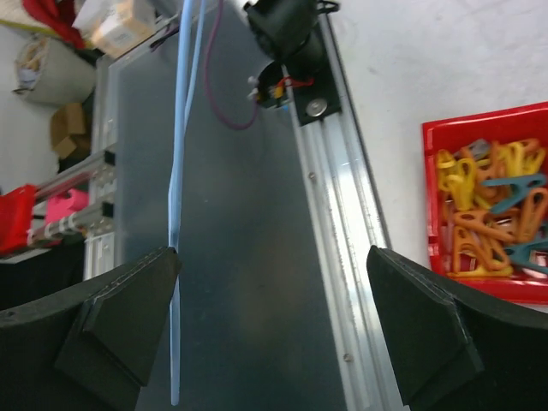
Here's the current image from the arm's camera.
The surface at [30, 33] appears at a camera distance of 88.6 inches.
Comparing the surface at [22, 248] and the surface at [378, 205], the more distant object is the surface at [22, 248].
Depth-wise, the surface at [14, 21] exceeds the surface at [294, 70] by 59.7 inches.
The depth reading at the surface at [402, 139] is 17.1 inches.
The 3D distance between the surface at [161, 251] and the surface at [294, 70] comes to 17.4 inches.
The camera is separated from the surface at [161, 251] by 5.2 inches.
